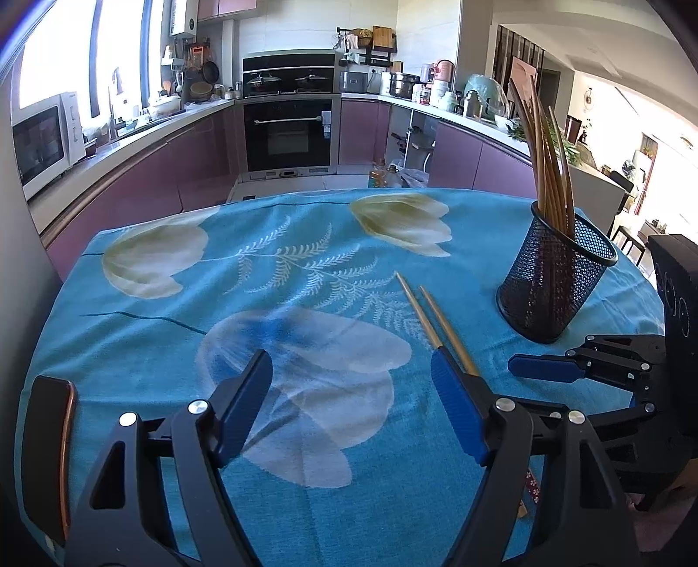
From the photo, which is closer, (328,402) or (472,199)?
(328,402)

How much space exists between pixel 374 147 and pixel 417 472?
8.184 feet

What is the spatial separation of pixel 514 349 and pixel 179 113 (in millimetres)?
2023

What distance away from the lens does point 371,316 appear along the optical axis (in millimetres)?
204

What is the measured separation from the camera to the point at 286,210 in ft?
0.947

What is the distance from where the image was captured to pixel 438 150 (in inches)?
50.09

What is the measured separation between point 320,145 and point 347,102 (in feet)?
1.495

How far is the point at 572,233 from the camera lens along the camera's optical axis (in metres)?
0.177

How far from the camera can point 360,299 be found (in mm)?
217

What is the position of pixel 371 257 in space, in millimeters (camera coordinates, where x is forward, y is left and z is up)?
(258, -19, 24)

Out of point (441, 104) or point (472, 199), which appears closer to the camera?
point (472, 199)

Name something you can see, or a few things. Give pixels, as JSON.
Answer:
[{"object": "dark phone", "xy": [46, 454]}]

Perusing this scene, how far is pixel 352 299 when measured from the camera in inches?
8.51

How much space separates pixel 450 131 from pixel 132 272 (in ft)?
4.458

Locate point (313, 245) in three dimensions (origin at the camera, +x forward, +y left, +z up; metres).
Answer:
(0.263, 0.038, 0.036)

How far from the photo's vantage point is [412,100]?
5.476 ft

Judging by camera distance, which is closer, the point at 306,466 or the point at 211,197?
the point at 306,466

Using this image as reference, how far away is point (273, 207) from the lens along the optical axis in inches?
11.38
